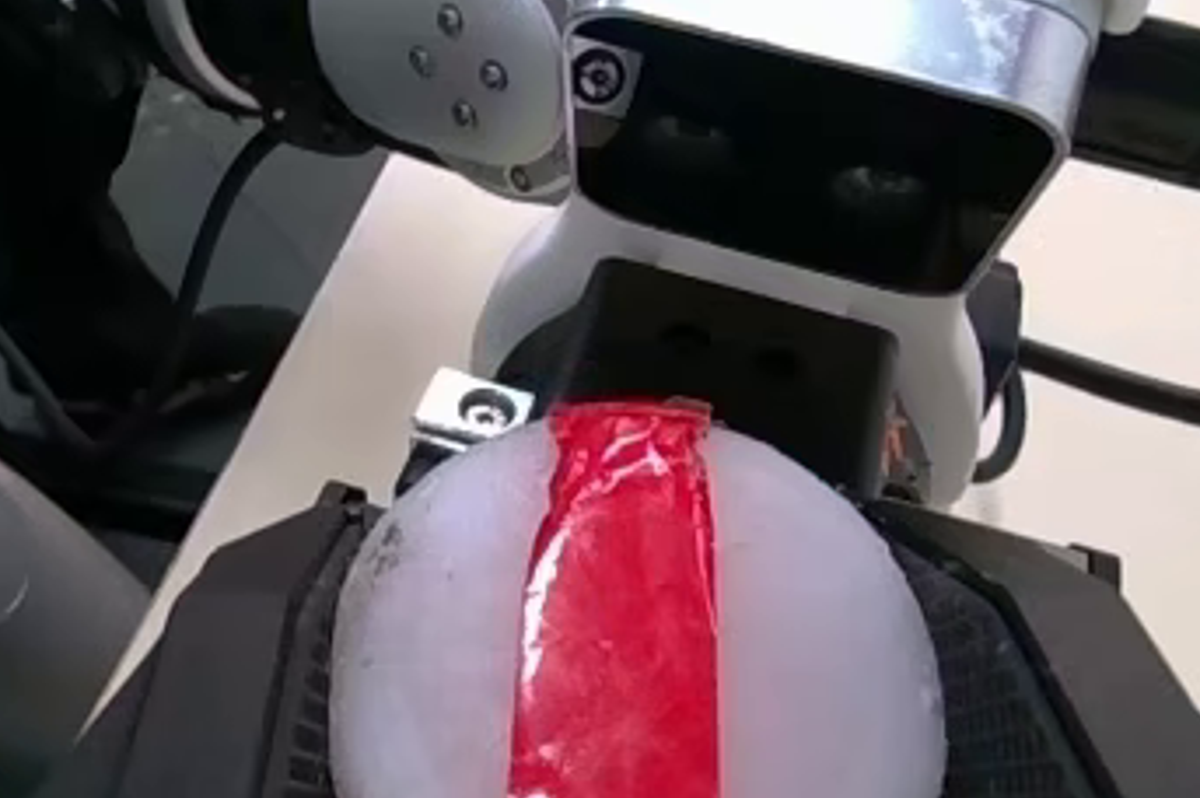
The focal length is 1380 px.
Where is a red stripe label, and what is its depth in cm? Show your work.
Position in the image: (613, 733)
Endpoints: (523, 642), (715, 642)
Span in the image = 715 - 523 = 192 px
Actual span ≈ 1.1 cm
Distance from the camera = focal length * actual span / span in the image = 1380 * 1.1 / 192 = 7.9 cm
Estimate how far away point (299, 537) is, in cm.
9.2
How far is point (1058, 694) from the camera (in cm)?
7.2
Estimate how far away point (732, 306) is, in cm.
14.1
